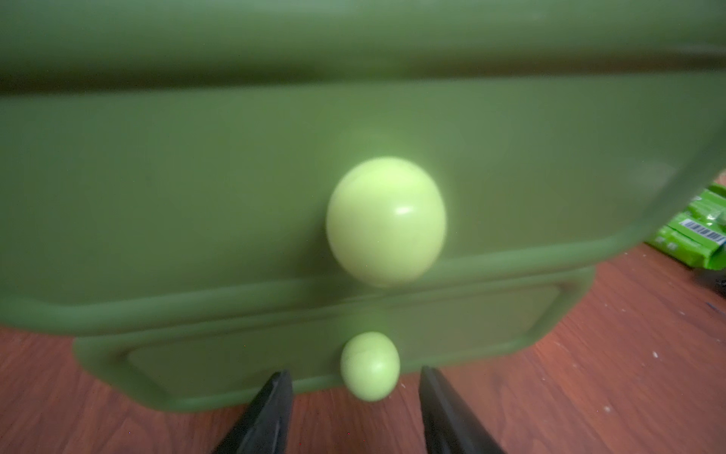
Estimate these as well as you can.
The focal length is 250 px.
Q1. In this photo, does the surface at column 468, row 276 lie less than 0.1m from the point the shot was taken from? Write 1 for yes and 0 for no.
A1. 1

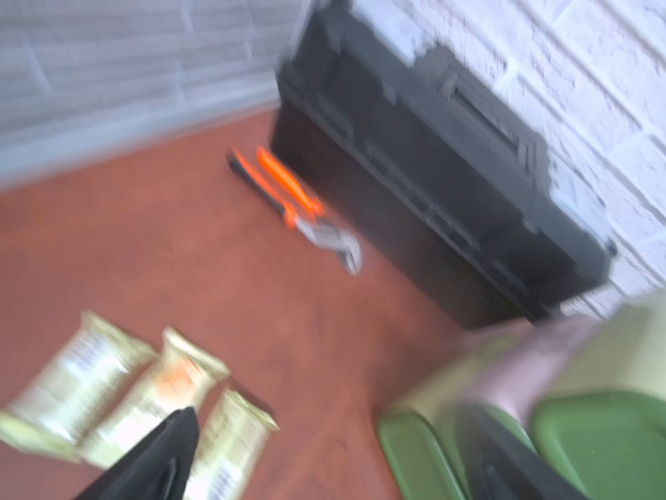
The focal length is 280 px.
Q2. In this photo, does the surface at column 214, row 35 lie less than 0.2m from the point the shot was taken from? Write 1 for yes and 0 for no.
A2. 0

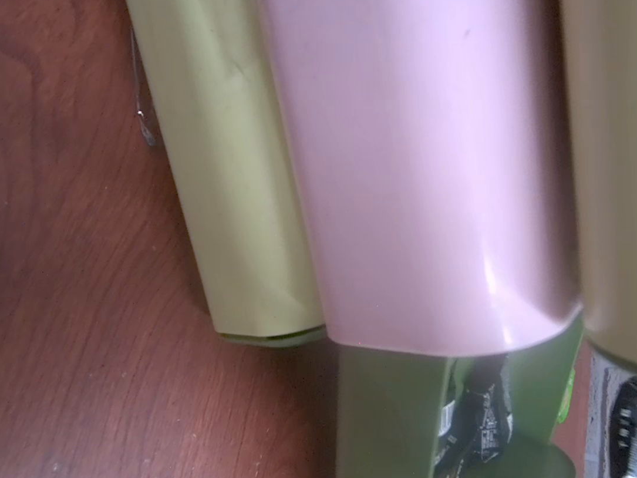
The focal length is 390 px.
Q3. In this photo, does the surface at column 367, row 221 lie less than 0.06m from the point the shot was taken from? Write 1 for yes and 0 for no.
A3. 0

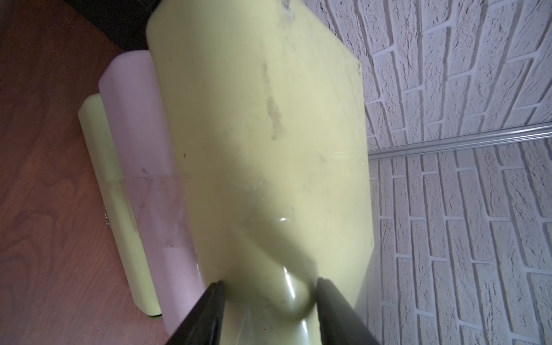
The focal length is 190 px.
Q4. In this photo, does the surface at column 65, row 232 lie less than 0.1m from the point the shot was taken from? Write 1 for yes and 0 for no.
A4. 0

